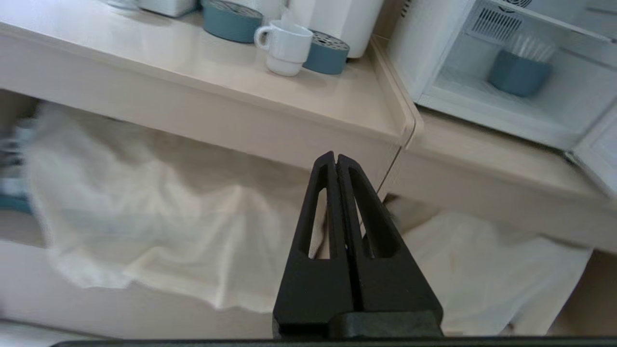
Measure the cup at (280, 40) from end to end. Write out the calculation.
Real size ≈ 8.3 cm
Opposite edges: (265, 25), (303, 63)
Size in pixels = sqrt((303 - 265)^2 + (63 - 25)^2) = 54 px
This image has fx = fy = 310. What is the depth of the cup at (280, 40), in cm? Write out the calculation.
Depth = focal length * real size / size in pixels = 310 * 8.3 / 54 = 47.6 cm
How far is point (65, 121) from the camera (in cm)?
72.1
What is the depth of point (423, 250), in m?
0.734
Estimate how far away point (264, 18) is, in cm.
69.9
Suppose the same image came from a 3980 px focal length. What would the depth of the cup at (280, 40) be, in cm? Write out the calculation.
Depth = focal length * real size / size in pixels = 3980 * 8.3 / 54 = 611.7 cm
